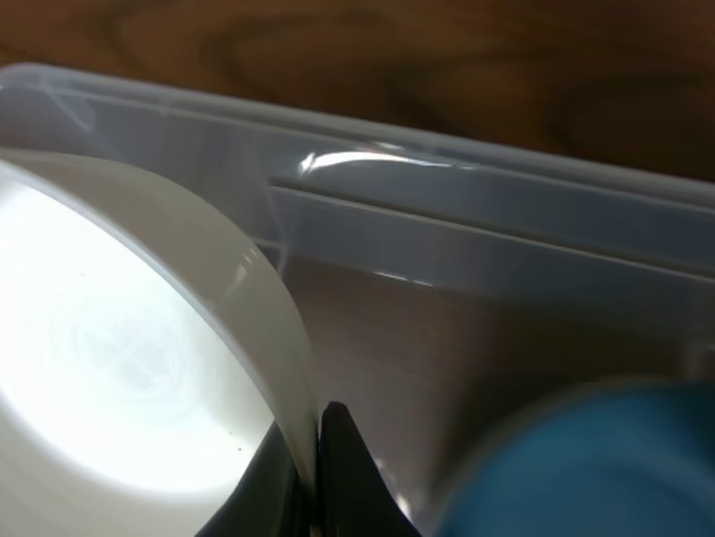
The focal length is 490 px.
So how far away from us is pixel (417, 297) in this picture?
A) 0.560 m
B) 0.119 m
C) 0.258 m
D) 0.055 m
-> C)
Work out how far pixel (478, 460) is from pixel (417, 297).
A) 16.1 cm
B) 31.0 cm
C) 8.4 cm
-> C)
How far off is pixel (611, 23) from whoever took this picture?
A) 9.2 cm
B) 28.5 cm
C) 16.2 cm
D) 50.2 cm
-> B)
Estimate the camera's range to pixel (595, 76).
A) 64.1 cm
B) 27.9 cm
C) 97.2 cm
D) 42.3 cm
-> B)
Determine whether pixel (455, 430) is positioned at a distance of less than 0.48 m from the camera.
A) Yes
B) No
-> A)
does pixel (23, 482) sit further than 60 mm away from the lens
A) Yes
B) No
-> A)
